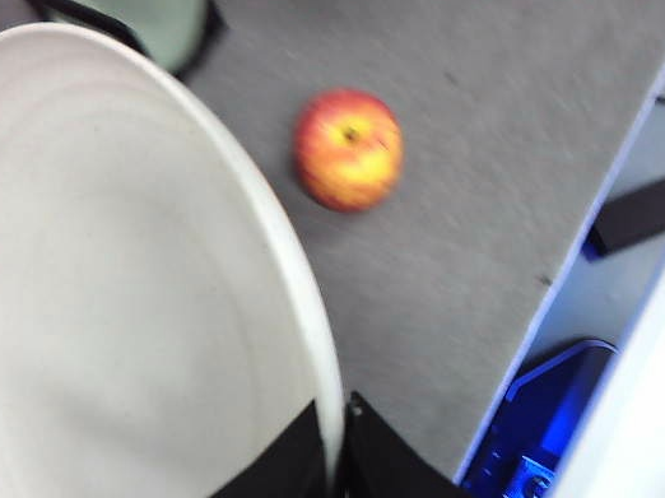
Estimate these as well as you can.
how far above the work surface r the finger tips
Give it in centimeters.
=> 24.1
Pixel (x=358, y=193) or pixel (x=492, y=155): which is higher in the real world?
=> pixel (x=358, y=193)
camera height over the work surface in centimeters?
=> 37.4
